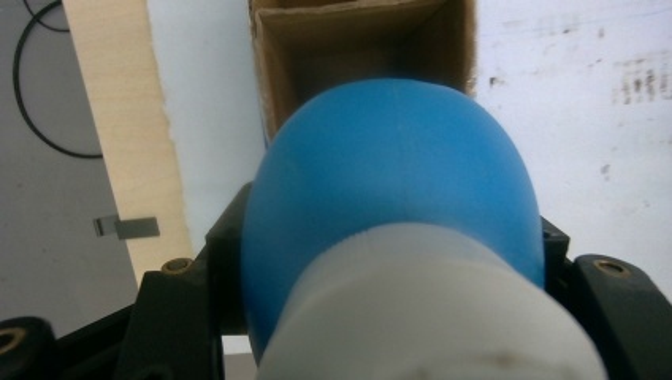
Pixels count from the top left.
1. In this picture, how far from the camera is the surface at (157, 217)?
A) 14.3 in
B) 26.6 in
A
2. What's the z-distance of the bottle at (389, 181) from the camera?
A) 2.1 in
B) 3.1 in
B
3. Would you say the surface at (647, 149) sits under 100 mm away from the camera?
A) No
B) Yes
A
